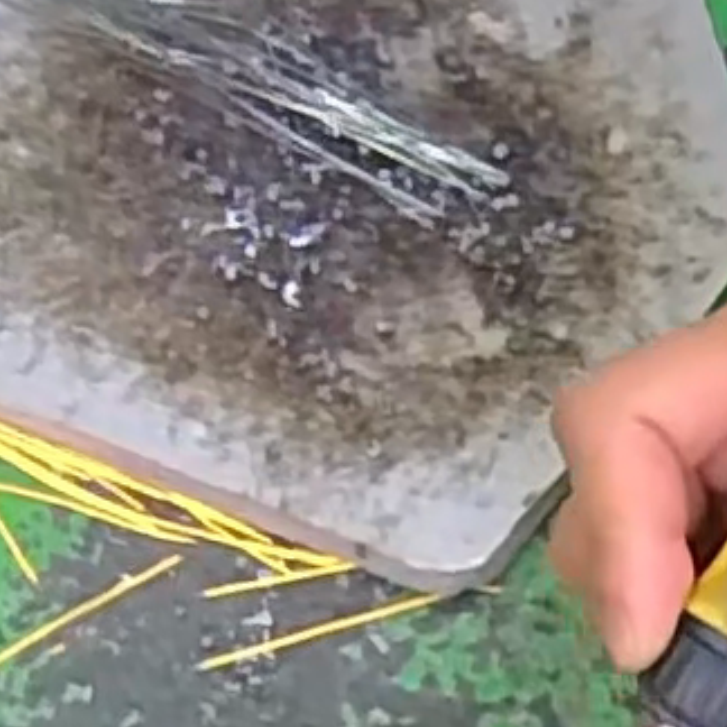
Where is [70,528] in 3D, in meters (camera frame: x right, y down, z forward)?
(-0.061, 0.034, 0.299)

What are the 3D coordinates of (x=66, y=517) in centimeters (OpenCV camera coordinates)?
(-6.2, 3.2, 30.0)

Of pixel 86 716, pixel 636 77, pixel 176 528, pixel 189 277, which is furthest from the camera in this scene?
pixel 636 77

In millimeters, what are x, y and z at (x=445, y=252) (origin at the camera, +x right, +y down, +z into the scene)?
(19, -25, 329)

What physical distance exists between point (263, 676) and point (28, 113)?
0.555ft

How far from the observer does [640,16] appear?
0.383m

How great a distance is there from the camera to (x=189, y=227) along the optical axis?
0.338 metres

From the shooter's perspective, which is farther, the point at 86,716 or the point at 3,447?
the point at 3,447

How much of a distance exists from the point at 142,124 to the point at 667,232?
0.435ft

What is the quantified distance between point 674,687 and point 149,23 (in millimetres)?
245

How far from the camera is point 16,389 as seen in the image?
1.021ft

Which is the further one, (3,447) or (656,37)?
(656,37)

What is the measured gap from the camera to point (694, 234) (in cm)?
33.0

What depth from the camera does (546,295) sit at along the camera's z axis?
32.0cm

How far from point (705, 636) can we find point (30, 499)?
0.155m

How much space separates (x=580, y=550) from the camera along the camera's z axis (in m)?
0.225

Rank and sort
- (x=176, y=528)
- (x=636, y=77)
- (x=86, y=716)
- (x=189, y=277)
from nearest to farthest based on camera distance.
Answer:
(x=86, y=716)
(x=176, y=528)
(x=189, y=277)
(x=636, y=77)

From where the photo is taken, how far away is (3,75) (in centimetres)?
38.0

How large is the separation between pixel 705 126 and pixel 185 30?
0.136 metres

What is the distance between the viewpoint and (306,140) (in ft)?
1.153

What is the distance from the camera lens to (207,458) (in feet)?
0.972

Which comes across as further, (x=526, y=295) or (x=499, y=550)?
(x=526, y=295)

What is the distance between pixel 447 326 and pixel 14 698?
0.390 feet
